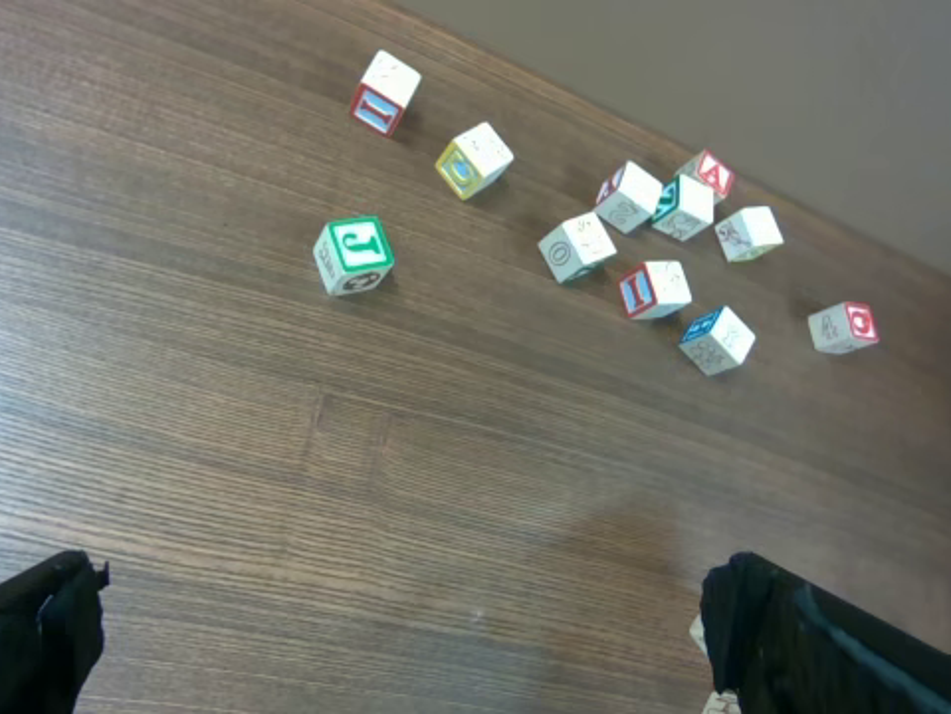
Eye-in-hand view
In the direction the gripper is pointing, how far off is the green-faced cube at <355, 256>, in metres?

Approximately 0.248 metres

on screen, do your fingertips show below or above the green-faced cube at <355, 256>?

Below

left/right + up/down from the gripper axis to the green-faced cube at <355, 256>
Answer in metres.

0.030 metres to the left, 0.026 metres down

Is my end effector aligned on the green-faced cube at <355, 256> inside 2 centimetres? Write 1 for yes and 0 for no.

0

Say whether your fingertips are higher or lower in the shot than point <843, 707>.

Higher

